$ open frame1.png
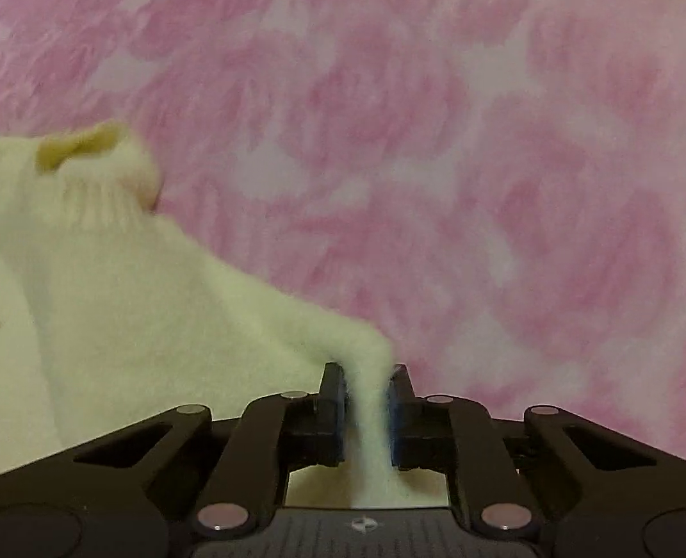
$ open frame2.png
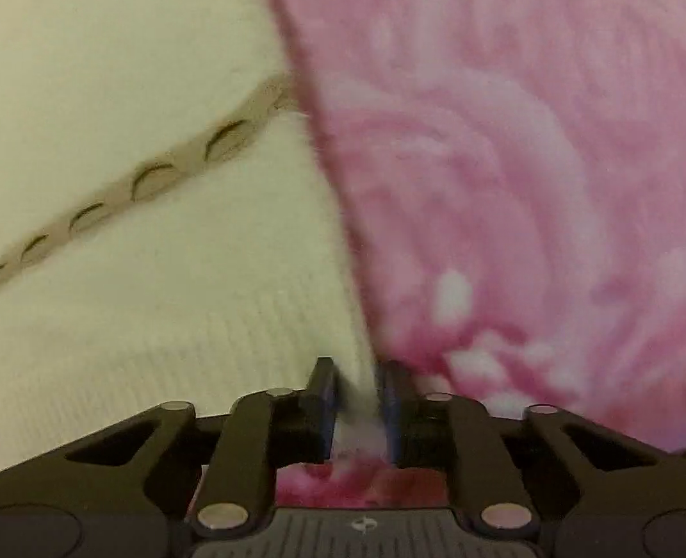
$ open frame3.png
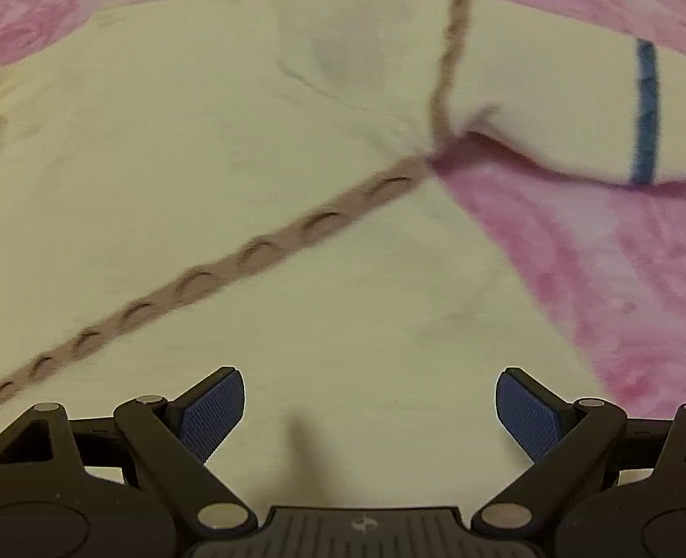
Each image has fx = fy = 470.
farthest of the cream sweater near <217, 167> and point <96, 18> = point <96, 18>
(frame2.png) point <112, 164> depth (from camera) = 19.7 centimeters
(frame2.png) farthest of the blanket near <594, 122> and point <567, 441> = the blanket near <594, 122>
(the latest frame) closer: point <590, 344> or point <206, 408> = point <206, 408>
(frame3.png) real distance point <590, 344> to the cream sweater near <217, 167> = 21.5 centimeters
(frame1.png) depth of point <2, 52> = 42.8 centimeters
